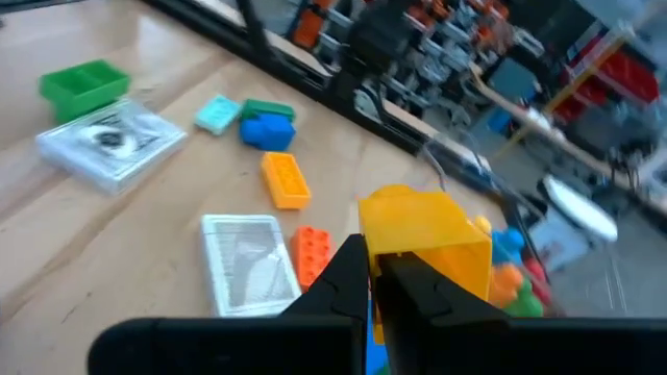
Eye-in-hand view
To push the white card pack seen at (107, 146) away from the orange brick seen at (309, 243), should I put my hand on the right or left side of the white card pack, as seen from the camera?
right
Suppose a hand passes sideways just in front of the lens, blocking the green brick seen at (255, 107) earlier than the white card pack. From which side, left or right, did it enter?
right
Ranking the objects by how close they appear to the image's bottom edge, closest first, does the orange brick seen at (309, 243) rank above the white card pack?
yes
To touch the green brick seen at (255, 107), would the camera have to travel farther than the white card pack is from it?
yes
